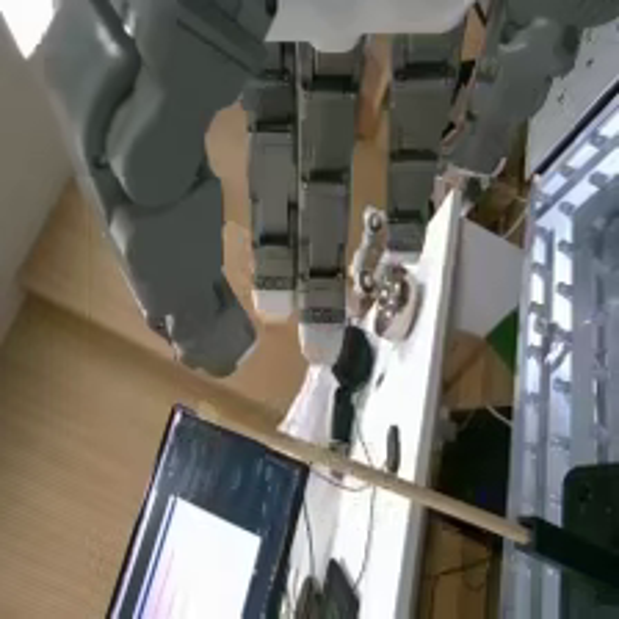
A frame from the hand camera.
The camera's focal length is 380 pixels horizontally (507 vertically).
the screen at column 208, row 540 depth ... 0.8 m
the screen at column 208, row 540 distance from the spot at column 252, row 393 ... 1.7 m
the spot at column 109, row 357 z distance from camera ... 2.5 m
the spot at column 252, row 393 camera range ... 2.4 m
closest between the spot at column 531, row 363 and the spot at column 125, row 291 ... The spot at column 531, row 363
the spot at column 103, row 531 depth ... 2.2 m
